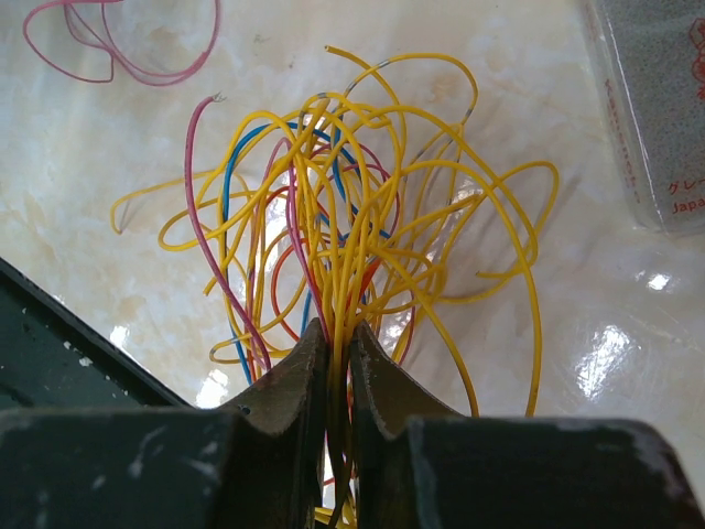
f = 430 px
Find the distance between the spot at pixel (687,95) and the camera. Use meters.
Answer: 0.129
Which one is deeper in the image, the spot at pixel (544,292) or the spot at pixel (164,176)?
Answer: spot at pixel (164,176)
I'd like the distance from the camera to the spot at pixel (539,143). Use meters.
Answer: 0.170
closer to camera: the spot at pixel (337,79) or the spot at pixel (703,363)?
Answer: spot at pixel (703,363)
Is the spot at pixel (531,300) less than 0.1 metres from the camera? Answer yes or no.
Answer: No.
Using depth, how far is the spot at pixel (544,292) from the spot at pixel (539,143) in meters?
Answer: 0.059
